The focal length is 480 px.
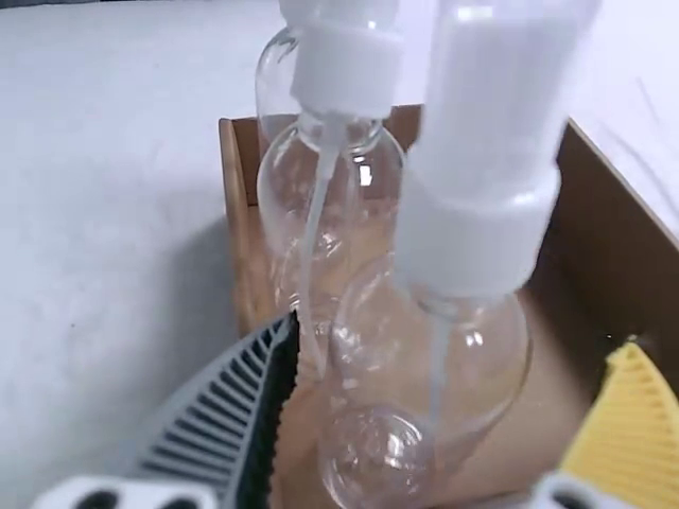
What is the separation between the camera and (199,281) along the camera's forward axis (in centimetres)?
22.2

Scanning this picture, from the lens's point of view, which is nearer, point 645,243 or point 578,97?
point 645,243

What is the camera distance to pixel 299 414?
177 millimetres

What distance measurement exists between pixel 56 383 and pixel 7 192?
0.413ft

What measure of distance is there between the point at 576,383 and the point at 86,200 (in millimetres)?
249

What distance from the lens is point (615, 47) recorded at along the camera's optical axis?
451 millimetres

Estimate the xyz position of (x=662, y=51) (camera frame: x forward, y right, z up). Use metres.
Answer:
(0.453, 0.305, 0.194)

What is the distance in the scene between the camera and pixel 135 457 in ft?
0.266

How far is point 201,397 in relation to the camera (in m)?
0.095

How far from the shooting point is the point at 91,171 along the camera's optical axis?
26.8 cm

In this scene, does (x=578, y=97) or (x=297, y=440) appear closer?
(x=297, y=440)

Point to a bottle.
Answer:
[445, 361]

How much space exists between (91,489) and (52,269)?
177 mm

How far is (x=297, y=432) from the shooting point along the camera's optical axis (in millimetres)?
173

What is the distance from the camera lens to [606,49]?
44.5cm

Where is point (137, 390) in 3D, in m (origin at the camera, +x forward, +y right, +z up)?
(0.184, -0.078, -0.052)

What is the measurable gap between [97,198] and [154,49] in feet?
0.578

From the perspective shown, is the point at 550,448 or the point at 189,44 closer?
the point at 550,448
